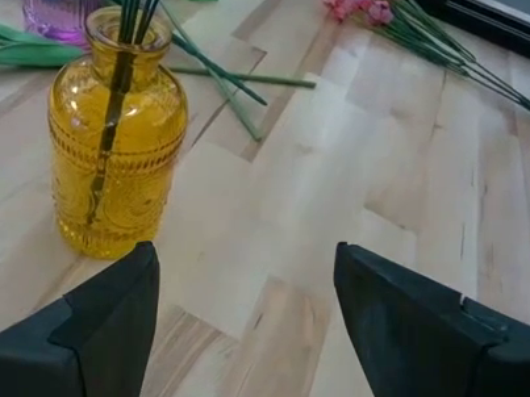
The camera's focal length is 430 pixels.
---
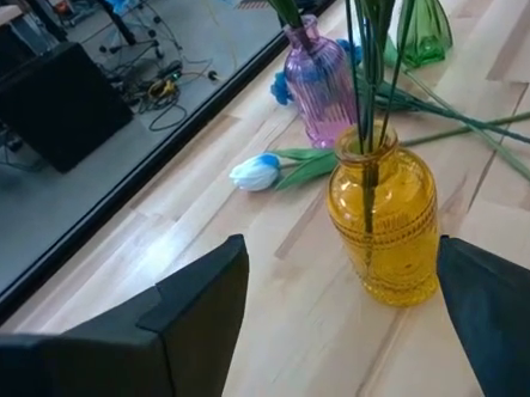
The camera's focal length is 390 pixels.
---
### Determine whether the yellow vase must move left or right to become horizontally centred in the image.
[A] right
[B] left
B

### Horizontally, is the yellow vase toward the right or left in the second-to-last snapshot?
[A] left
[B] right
A

